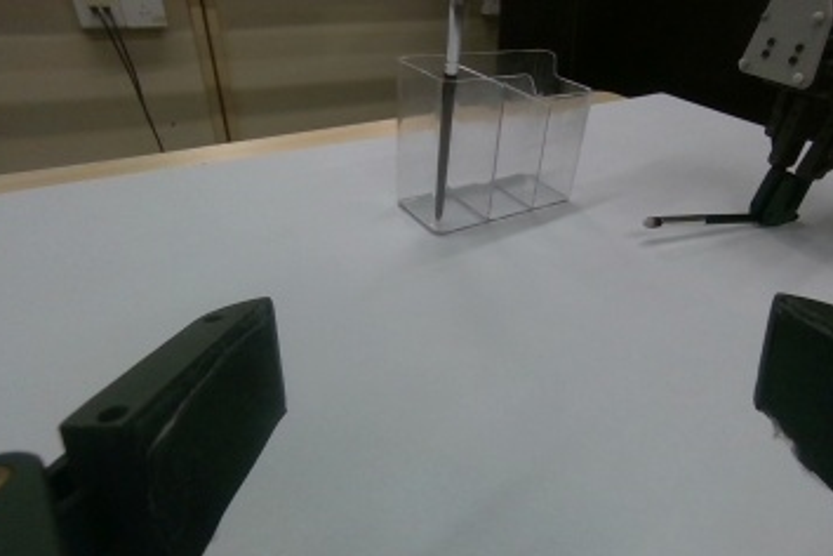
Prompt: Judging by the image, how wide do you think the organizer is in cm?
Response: 13.0 cm.

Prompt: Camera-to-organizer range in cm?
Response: 32.3 cm.

